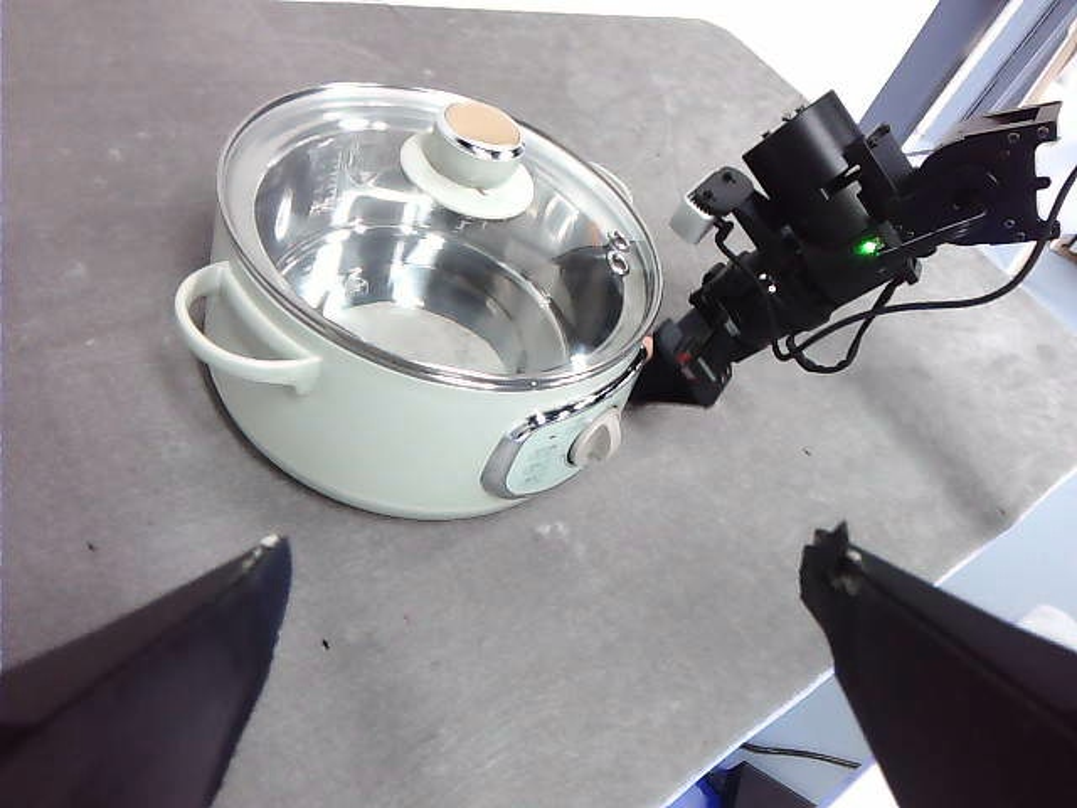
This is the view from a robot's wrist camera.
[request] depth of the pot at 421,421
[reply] I'd say 0.358m.
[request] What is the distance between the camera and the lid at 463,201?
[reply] Roughly 0.372m.
